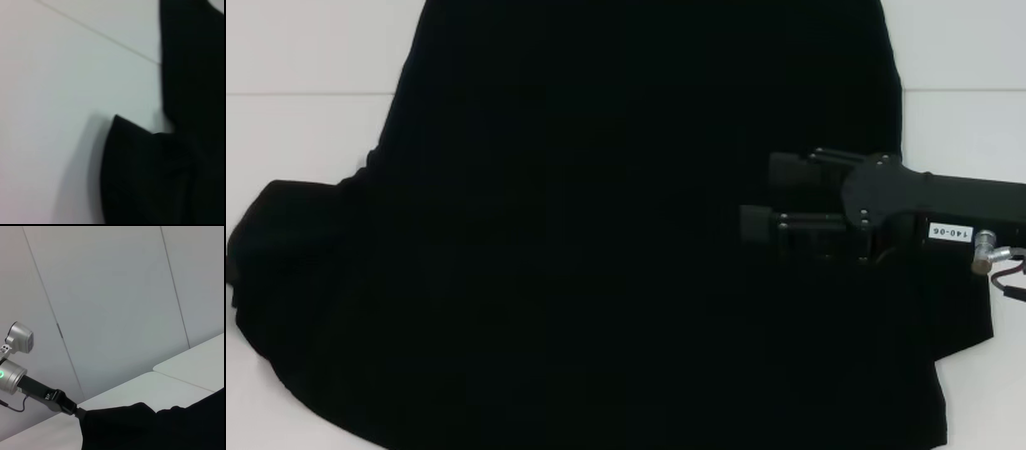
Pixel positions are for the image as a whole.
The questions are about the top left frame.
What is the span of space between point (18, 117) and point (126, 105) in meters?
0.131

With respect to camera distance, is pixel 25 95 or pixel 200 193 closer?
pixel 25 95

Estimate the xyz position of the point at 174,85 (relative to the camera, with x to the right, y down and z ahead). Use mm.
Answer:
(90, -38, 411)

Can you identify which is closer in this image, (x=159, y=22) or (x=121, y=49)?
(x=121, y=49)

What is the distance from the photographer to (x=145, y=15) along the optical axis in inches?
18.51

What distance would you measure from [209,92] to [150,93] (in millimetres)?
125

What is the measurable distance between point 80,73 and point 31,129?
99mm

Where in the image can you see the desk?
(28, 116)

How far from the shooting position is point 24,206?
20.9 centimetres

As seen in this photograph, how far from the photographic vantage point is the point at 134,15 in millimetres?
451

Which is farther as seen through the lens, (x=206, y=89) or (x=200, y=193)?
(x=206, y=89)

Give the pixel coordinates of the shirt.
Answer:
(154, 172)

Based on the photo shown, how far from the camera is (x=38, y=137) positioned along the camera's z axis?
0.246 metres

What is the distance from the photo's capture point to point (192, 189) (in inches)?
12.51

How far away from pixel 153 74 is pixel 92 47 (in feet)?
0.314

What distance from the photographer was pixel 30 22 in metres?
0.319

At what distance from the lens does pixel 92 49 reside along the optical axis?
0.352m

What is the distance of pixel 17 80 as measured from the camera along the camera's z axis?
0.872 feet

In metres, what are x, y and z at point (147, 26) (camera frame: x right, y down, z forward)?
(0.055, -0.135, 0.454)
